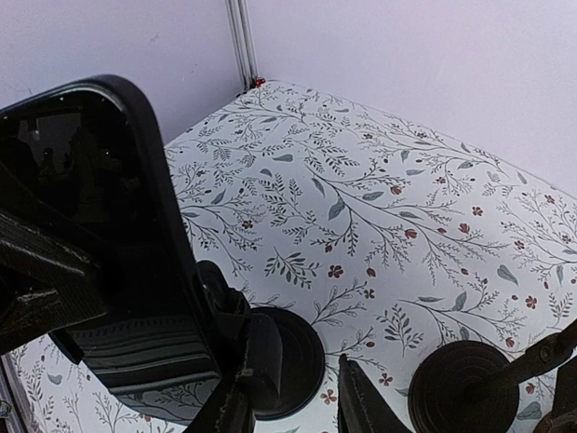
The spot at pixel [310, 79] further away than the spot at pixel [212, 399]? Yes.
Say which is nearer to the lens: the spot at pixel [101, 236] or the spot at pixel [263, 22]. The spot at pixel [101, 236].
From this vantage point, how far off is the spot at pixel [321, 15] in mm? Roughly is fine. 485 millimeters.
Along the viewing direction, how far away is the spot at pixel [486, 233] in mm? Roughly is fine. 346 millimeters.
